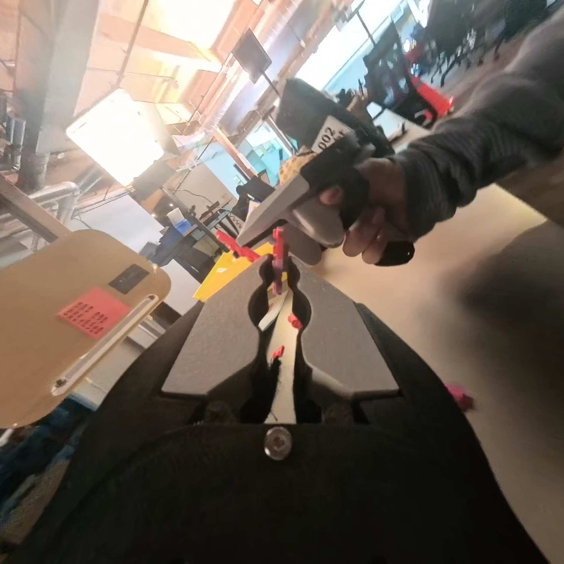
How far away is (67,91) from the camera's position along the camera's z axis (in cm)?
211.6

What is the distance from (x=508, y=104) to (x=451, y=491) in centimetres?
25.7

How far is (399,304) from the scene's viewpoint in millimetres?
232

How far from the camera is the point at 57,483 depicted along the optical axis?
6.112ft

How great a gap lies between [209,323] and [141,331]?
4.679 metres

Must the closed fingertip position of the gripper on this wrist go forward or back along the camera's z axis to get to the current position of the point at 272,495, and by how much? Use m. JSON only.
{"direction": "back", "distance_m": 0.109}

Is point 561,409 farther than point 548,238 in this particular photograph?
No

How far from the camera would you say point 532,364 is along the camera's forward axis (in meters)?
0.131

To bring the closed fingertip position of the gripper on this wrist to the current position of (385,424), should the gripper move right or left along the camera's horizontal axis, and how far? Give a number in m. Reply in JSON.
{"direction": "right", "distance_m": 0.025}

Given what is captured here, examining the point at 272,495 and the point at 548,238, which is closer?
the point at 272,495

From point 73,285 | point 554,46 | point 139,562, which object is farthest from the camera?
point 73,285

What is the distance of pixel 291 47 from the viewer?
4454 millimetres

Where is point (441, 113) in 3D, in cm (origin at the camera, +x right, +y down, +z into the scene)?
(174.8, -184.5, 259.6)

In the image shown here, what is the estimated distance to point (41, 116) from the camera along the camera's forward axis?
6.970ft

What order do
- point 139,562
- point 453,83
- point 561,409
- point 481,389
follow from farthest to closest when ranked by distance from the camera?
point 453,83 → point 481,389 → point 561,409 → point 139,562

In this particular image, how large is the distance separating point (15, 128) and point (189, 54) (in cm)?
308.1

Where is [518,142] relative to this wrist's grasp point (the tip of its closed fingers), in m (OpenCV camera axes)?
(0.179, -0.091, 0.028)

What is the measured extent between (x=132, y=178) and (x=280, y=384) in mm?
991

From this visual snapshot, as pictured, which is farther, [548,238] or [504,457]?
[548,238]

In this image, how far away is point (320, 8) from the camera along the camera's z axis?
4.138 meters

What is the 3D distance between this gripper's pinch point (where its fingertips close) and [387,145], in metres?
0.170

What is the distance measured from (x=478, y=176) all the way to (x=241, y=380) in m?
0.242

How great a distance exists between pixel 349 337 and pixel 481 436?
0.112 meters

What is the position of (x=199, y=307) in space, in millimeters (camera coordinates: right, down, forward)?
(-32, 10, 93)

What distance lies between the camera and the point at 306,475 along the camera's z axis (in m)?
0.045

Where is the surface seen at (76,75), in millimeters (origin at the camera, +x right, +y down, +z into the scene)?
(-1796, -1812, 2072)

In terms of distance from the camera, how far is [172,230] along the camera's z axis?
2.289 meters
